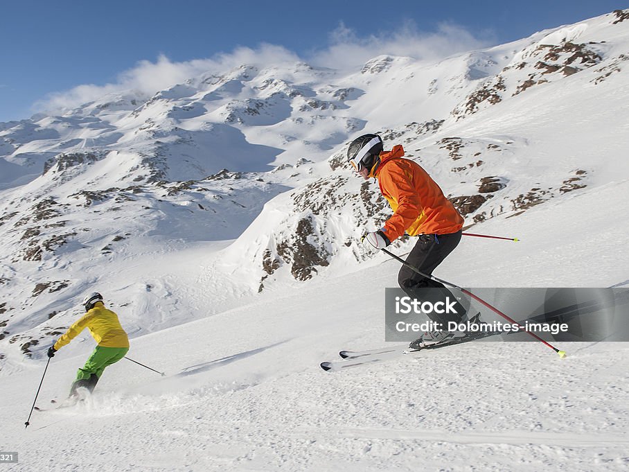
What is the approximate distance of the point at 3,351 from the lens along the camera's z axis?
18.2 metres

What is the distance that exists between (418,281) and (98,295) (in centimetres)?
554

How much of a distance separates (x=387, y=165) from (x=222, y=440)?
2.93 metres

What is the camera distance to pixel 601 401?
238 cm

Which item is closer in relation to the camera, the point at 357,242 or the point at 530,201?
the point at 530,201

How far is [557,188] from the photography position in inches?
541

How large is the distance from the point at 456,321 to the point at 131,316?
19.2 m

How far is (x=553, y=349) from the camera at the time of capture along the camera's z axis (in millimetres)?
3276

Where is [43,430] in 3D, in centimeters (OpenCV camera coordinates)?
(-330, 236, 476)

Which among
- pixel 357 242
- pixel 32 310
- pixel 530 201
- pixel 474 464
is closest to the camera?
pixel 474 464

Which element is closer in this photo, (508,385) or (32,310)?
(508,385)

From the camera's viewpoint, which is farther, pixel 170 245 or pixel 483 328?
pixel 170 245

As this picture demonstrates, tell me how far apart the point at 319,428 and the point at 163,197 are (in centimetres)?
4532

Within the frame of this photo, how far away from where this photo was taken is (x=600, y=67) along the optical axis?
2625 cm

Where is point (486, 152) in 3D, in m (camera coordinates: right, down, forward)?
(8.24, -3.98, 18.58)

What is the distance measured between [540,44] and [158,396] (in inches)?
2576

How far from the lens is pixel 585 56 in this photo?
33.8 m

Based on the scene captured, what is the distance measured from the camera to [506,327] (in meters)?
3.82

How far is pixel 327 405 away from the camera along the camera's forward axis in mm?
3367

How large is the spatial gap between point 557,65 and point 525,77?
2642 millimetres

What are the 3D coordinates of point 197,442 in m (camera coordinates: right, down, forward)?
(-0.98, 1.73, 3.26)

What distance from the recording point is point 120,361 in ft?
26.5

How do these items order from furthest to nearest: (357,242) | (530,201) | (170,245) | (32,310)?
1. (170,245)
2. (32,310)
3. (357,242)
4. (530,201)
